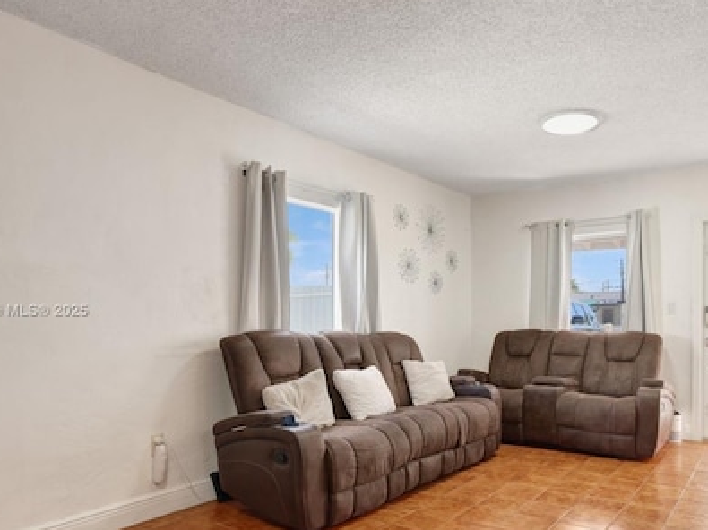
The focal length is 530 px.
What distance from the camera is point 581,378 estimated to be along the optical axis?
15.2 feet

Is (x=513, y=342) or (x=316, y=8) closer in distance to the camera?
(x=316, y=8)

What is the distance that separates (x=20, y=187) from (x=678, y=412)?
507 cm

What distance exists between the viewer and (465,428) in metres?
3.63

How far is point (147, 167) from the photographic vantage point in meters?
3.33

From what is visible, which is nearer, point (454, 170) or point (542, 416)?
point (542, 416)

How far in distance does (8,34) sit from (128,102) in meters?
0.57

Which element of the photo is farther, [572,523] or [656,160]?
[656,160]

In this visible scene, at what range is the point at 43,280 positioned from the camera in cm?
287

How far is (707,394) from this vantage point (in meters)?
4.32

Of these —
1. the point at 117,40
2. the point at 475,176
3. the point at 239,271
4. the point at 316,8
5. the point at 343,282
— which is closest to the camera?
the point at 316,8

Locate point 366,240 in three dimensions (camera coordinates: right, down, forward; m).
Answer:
(0.13, -0.19, 4.56)

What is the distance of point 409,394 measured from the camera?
13.7ft

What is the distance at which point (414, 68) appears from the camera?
3091 mm

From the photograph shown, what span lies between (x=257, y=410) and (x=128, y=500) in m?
0.81

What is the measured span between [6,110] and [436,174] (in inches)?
137

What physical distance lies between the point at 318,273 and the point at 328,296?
22 cm

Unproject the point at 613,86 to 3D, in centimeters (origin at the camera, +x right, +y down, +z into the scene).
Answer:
(158, -108, 313)

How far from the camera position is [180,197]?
3457 mm

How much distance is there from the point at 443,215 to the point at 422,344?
142cm

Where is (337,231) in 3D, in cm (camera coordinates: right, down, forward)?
(-11, -27, 456)

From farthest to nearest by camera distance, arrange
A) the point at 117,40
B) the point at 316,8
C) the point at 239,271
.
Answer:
1. the point at 239,271
2. the point at 117,40
3. the point at 316,8

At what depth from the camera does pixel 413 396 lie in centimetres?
413
